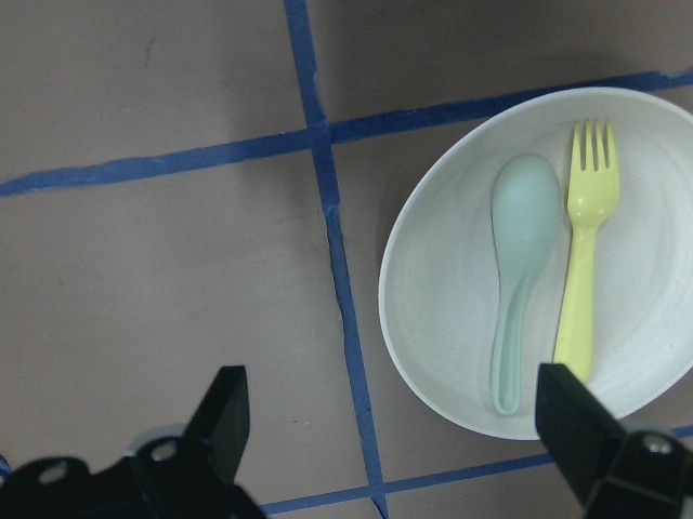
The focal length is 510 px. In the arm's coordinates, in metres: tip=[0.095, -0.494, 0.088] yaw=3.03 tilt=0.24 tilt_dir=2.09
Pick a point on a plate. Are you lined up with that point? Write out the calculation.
Plate: at (439, 273)
Going straight down, the gripper lands at: (348, 241)
Offset right in the picture ≈ 0.051 m
Offset up in the picture ≈ -0.021 m
Picture right, in the arm's axes = (cos(yaw), sin(yaw)) = (cos(3.03), sin(3.03)) = (-0.994, 0.111)
Picture up, in the arm's axes = (-sin(yaw), cos(yaw)) = (-0.111, -0.994)
Move = offset right * picture right + offset up * picture up = 0.051 * (-0.994, 0.111) + (-0.021) * (-0.111, -0.994) = (-0.048, 0.027) m
Goal = tip + move = (0.095, -0.494) + (-0.048, 0.027) = (0.047, -0.467) m
Distance to move = sqrt((-0.048)^2 + 0.027^2) = 0.055 m
Lined up (within 0.02 m)? 0.055 >= 0.02, so no
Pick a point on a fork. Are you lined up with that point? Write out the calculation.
Fork: at (592, 186)
Going straight down, the gripper lands at: (348, 241)
Offset right in the picture ≈ 0.122 m
Offset up in the picture ≈ 0.030 m
Picture right, in the arm's axes = (cos(yaw), sin(yaw)) = (cos(3.03), sin(3.03)) = (-0.994, 0.111)
Picture up, in the arm's axes = (-sin(yaw), cos(yaw)) = (-0.111, -0.994)
Move = offset right * picture right + offset up * picture up = 0.122 * (-0.994, 0.111) + 0.030 * (-0.111, -0.994) = (-0.125, -0.016) m
Goal = tip + move = (0.095, -0.494) + (-0.125, -0.016) = (-0.030, -0.510) m
Distance to move = sqrt((-0.125)^2 + (-0.016)^2) = 0.126 m
Lined up (within 0.02 m)? 0.126 >= 0.02, so no
